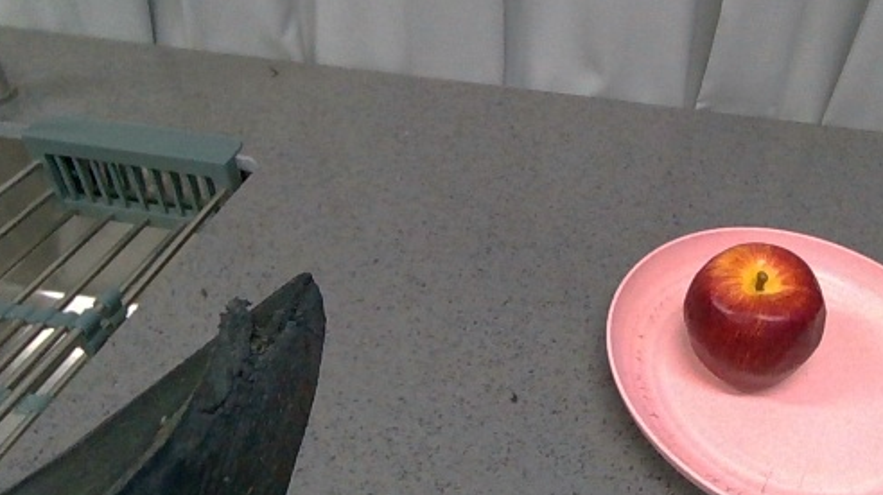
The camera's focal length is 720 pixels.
<question>For the plate at (839, 452) to come early in a sideways sweep across the picture, which side should the sweep start on, right or left?</question>
<answer>right</answer>
<question>If the gripper and the apple were listed in the camera's left-to-right order, would the apple come first?</question>
<answer>no</answer>
<question>Does the apple fall inside the right half of the frame?</question>
<answer>yes</answer>
